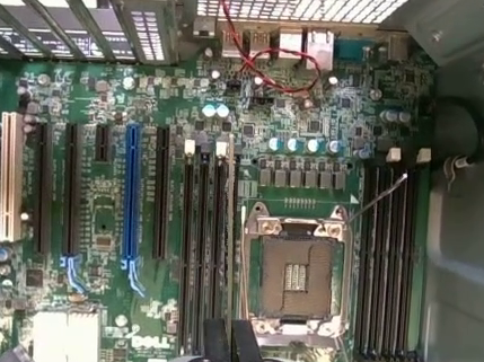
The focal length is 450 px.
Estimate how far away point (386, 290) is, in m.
0.31
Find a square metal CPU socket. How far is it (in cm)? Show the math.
Location: (296, 290)
Opposite edges: (296, 317), (299, 239)
Span in pixels = √((299 - 296)² + (317 - 239)²) = 78 px
True span ≈ 5.4 cm
Depth = focal length · true span / span in pixels = 450 · 5.4 / 78 = 31.2 cm
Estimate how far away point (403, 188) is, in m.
0.30
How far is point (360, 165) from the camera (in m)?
0.31
